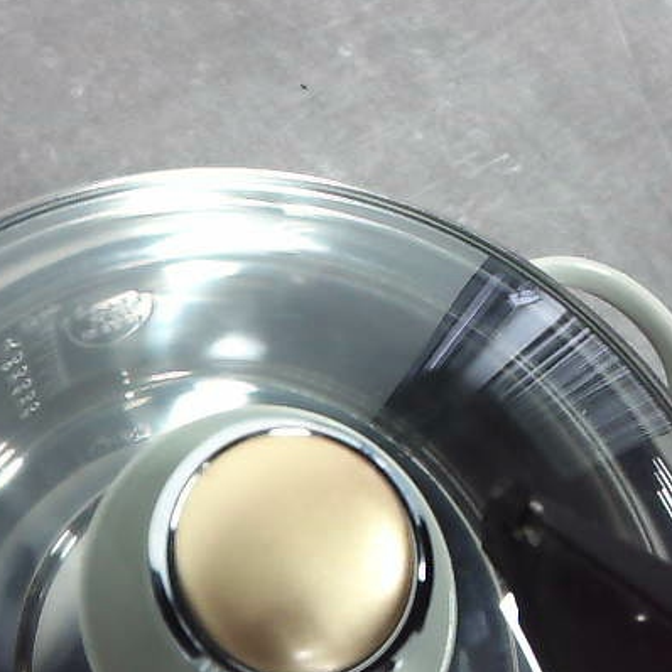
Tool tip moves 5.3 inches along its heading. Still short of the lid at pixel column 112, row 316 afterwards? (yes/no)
no

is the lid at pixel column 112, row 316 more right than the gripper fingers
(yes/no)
no

